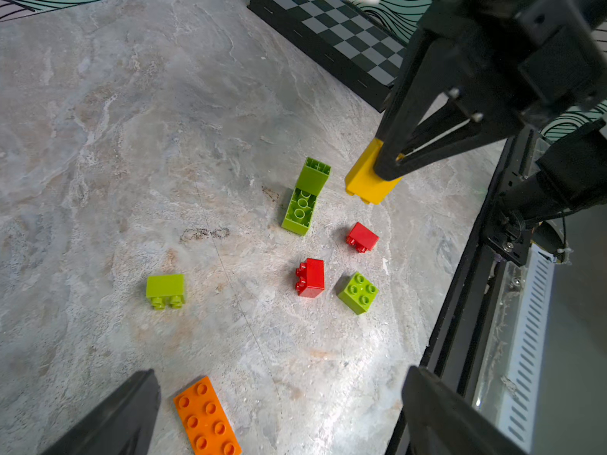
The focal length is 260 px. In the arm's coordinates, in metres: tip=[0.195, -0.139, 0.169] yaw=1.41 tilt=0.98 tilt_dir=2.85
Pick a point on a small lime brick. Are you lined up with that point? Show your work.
Small lime brick: pixel (359, 292)
Spot straight below the gripper: (243, 383)
Gap right in the picture: about 0.122 m
Gap up in the picture: about 0.084 m
Picture right, in the arm's axes = (cos(yaw), sin(yaw)) = (cos(1.41), sin(1.41)) = (0.160, 0.987)
Picture up, in the arm's axes = (-sin(yaw), cos(yaw)) = (-0.987, 0.160)
Move = gap right * picture right + gap up * picture up = 0.122 * (0.160, 0.987) + 0.084 * (-0.987, 0.160) = (-0.063, 0.134) m
Target = tip + move = (0.195, -0.139) + (-0.063, 0.134) = (0.132, -0.005) m
Distance to move = sqrt((-0.063)^2 + 0.134^2) = 0.148 m
Lined up (within 0.02 m)? 0.148 >= 0.02, so no
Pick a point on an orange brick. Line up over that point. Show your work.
Orange brick: pixel (214, 442)
Spot straight below the gripper: (243, 383)
Gap right in the picture: about -0.023 m
Gap up in the picture: about -0.040 m
Picture right, in the arm's axes = (cos(yaw), sin(yaw)) = (cos(1.41), sin(1.41)) = (0.160, 0.987)
Picture up, in the arm's axes = (-sin(yaw), cos(yaw)) = (-0.987, 0.160)
Move = gap right * picture right + gap up * picture up = -0.023 * (0.160, 0.987) + (-0.040) * (-0.987, 0.160) = (0.036, -0.029) m
Target = tip + move = (0.195, -0.139) + (0.036, -0.029) = (0.231, -0.168) m
Distance to move = sqrt(0.036^2 + (-0.029)^2) = 0.046 m
Already lined up (within 0.02 m)? 0.046 >= 0.02, so no
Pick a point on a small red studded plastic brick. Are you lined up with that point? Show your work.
Small red studded plastic brick: pixel (362, 238)
Spot straight below the gripper: (243, 383)
Gap right in the picture: about 0.132 m
Gap up in the picture: about 0.145 m
Picture right, in the arm's axes = (cos(yaw), sin(yaw)) = (cos(1.41), sin(1.41)) = (0.160, 0.987)
Picture up, in the arm's axes = (-sin(yaw), cos(yaw)) = (-0.987, 0.160)
Move = gap right * picture right + gap up * picture up = 0.132 * (0.160, 0.987) + 0.145 * (-0.987, 0.160) = (-0.122, 0.153) m
Target = tip + move = (0.195, -0.139) + (-0.122, 0.153) = (0.073, 0.014) m
Distance to move = sqrt((-0.122)^2 + 0.153^2) = 0.196 m
Lined up (within 0.02 m)? 0.196 >= 0.02, so no
